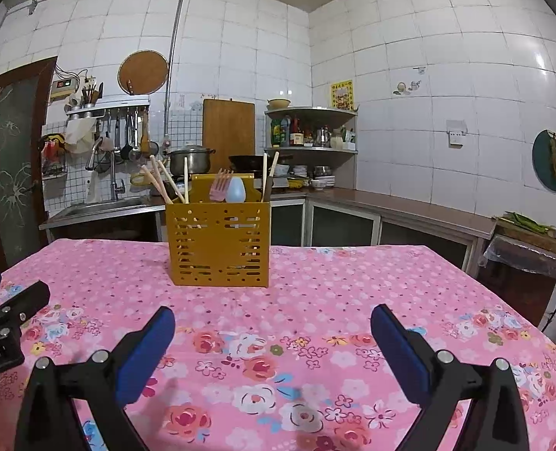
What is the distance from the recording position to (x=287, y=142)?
1828 millimetres

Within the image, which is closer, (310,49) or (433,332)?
(433,332)

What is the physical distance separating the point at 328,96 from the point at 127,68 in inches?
66.31

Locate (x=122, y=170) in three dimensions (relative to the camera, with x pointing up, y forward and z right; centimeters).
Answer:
(37.4, 128.7, -100.8)

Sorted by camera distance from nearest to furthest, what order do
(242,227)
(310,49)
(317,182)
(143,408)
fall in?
1. (143,408)
2. (242,227)
3. (317,182)
4. (310,49)

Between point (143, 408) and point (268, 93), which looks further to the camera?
point (268, 93)

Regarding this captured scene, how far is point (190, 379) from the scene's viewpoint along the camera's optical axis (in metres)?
0.173

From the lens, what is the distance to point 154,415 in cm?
12.6

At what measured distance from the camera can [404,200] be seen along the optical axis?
54.33 inches

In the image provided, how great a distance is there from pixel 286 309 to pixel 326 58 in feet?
7.659

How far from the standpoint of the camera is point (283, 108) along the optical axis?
1708mm

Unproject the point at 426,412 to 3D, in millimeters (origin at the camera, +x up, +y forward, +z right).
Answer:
(-49, 39, 40)

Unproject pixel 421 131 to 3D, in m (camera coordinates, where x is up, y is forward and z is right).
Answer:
(0.641, 1.309, 0.967)

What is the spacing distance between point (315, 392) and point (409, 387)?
140 mm

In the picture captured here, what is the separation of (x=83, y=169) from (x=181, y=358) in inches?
63.14

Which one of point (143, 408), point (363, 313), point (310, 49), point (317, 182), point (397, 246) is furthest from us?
point (310, 49)

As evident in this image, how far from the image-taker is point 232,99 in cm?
166.6

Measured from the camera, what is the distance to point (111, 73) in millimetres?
1086

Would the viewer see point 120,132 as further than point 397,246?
Yes

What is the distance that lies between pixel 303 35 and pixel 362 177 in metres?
1.625

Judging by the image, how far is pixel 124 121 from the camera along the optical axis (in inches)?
47.79

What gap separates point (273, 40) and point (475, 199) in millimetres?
2068

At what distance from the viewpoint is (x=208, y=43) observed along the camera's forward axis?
1420mm
